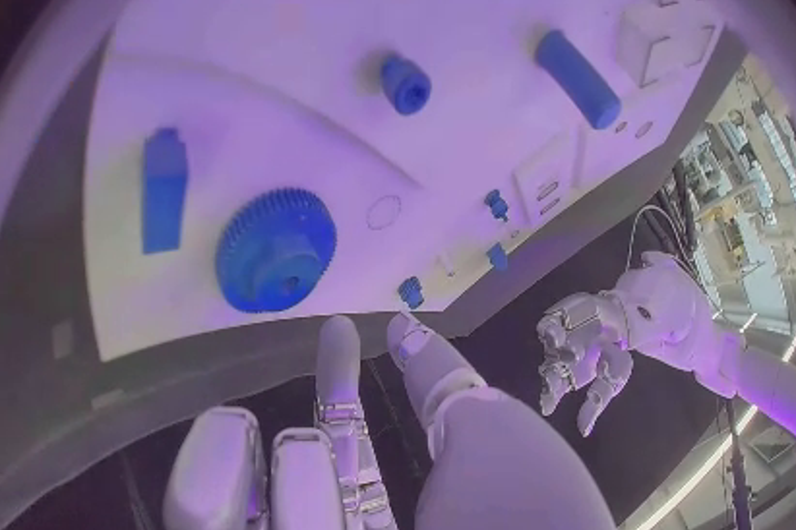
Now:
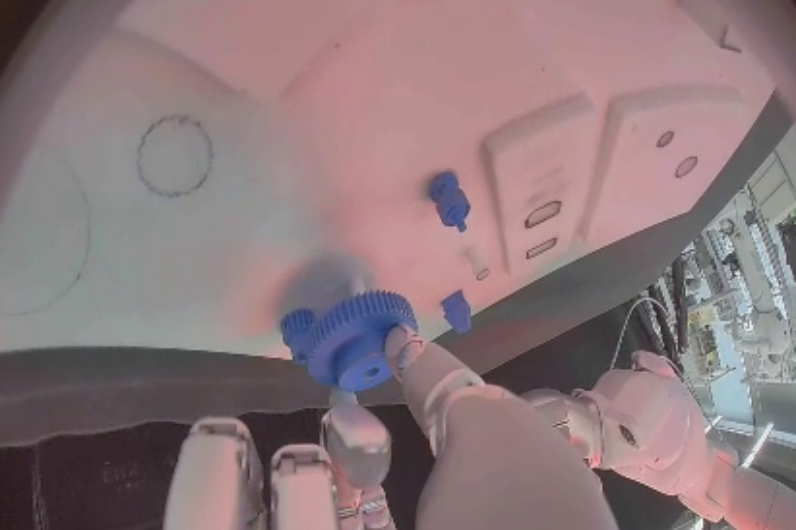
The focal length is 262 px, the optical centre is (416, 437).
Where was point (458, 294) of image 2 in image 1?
[497, 246]
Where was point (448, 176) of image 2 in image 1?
[495, 193]
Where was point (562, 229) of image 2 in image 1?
[561, 192]
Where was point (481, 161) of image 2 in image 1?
[510, 179]
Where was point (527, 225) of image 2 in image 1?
[539, 199]
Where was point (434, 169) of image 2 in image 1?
[487, 191]
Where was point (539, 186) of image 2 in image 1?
[543, 180]
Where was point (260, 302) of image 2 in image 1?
[391, 275]
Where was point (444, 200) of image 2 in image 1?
[494, 206]
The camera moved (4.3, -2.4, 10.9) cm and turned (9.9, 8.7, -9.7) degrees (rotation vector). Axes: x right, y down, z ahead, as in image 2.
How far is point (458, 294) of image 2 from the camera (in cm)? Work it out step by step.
In image 1: (497, 246)
Lens distortion: too large to triangulate
Estimated depth ≈ 19.9 cm
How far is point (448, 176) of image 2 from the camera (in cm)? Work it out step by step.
In image 1: (495, 193)
Lens distortion: too large to triangulate
Estimated depth ≈ 9.1 cm
